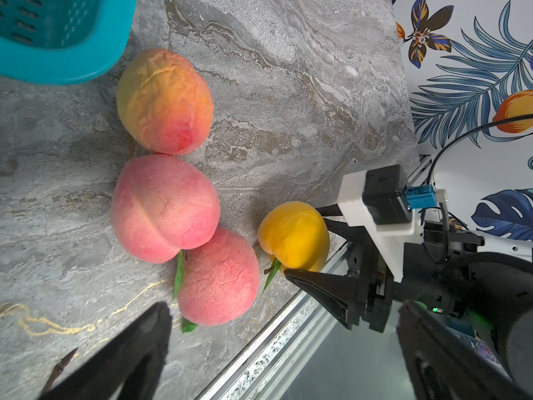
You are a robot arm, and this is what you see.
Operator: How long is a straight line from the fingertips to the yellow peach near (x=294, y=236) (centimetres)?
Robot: That's about 15.1 cm.
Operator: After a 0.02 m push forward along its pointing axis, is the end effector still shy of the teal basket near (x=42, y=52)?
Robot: yep
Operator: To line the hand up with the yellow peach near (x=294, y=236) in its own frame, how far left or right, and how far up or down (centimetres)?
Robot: It's 0.8 cm right and 7.1 cm down.
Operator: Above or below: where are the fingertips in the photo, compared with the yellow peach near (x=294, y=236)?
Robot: In the photo, the fingertips are below the yellow peach near (x=294, y=236).
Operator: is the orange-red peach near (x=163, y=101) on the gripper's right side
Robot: nope
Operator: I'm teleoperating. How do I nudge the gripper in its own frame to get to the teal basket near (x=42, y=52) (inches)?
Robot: The gripper should go 4.0 in left, 3.4 in up and 1.9 in forward.
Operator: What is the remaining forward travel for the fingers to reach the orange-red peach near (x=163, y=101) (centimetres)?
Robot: Close to 10.5 cm.
